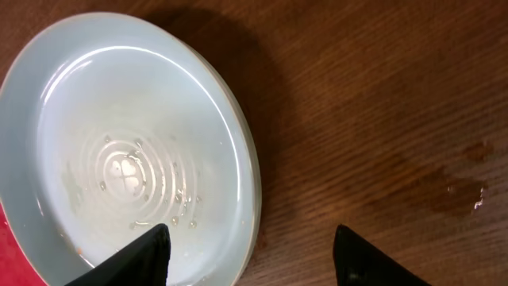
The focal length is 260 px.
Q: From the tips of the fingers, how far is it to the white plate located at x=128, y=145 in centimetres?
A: ~11.4 centimeters
